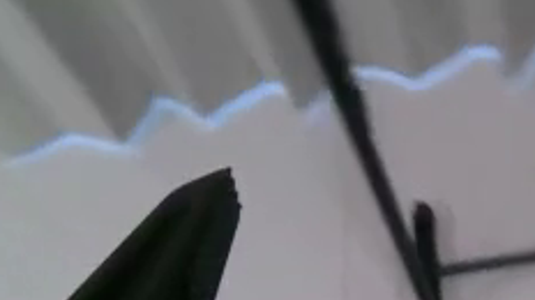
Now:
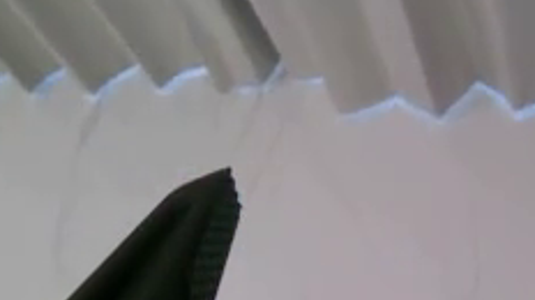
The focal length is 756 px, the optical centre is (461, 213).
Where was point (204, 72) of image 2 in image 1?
out of view
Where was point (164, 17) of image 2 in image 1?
out of view
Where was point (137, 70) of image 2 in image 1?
out of view
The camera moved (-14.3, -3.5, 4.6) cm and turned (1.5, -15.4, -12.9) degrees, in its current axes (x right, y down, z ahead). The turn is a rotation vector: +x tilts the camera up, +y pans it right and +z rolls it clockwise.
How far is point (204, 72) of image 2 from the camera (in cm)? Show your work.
Same point in image 1: out of view, so can't triangulate
Depth ≈ 170.2 cm
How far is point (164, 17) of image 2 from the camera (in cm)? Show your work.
Same point in image 1: out of view, so can't triangulate
Depth ≈ 159.4 cm
